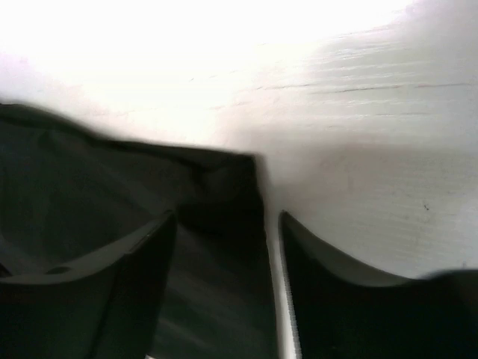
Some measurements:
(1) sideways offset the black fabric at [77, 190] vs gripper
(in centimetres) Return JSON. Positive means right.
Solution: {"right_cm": -10.3}
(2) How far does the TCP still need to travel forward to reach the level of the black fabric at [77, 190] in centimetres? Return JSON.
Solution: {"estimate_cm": 3.8}
